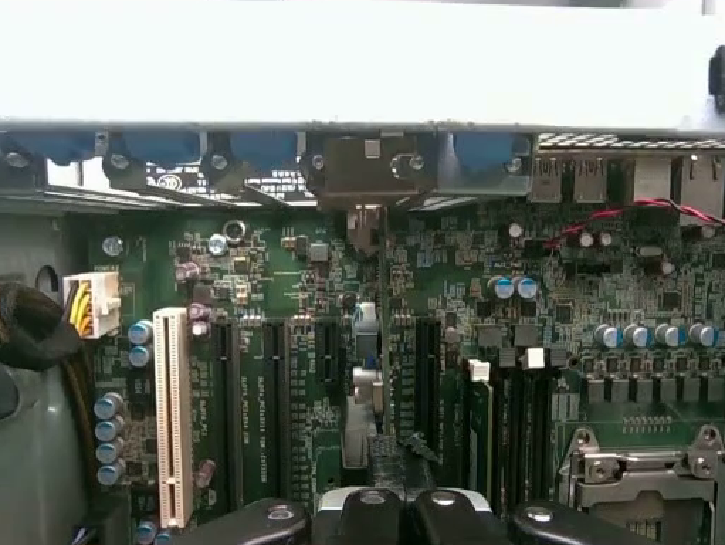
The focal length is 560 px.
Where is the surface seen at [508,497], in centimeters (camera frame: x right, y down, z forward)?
(6.2, 9.5, 23.2)

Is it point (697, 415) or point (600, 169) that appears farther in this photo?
point (697, 415)

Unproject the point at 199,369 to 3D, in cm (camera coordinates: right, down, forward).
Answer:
(-6.6, 3.9, 22.7)

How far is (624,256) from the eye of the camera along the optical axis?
230mm

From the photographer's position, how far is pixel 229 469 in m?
0.23

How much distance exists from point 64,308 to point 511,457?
183mm

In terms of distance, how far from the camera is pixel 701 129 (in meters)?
0.08

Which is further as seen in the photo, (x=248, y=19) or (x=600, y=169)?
(x=600, y=169)

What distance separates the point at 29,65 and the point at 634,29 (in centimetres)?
8.1

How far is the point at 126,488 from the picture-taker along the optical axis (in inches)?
8.97

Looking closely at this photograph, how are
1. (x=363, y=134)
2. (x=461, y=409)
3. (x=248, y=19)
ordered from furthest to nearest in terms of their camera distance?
(x=461, y=409)
(x=363, y=134)
(x=248, y=19)

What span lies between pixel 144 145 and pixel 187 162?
10 mm

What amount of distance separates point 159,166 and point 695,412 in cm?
23.7

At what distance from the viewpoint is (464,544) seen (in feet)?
0.28

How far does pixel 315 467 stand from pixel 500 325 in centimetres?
9.7

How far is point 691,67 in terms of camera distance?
77mm

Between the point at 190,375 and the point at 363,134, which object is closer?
the point at 363,134

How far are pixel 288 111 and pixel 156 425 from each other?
0.623 ft

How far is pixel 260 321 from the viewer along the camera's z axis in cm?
22.7

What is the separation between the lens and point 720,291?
23.2 cm

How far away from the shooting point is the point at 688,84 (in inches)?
3.04

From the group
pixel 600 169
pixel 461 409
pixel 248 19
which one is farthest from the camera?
pixel 461 409

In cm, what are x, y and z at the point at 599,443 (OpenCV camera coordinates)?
(10.1, 7.3, 23.5)
